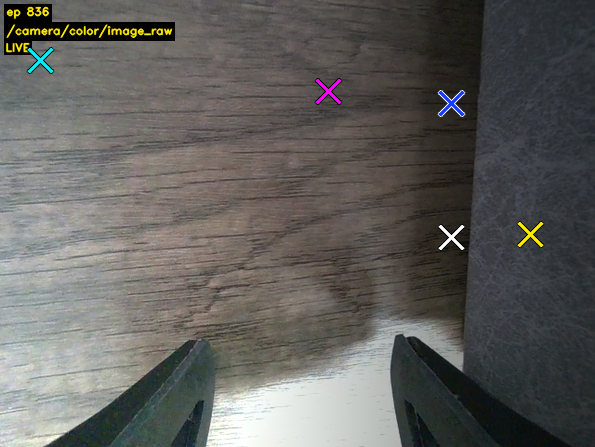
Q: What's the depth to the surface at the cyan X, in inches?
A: About 3.2 inches
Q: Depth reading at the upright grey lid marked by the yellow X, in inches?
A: About 2.6 inches
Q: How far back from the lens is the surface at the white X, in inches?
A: About 4.2 inches
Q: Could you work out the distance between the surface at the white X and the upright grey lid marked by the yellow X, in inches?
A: About 1.6 inches
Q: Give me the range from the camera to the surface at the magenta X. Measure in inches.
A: About 3.7 inches
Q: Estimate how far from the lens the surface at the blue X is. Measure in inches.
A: About 4.0 inches
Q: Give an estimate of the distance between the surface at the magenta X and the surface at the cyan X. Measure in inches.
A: About 2.6 inches
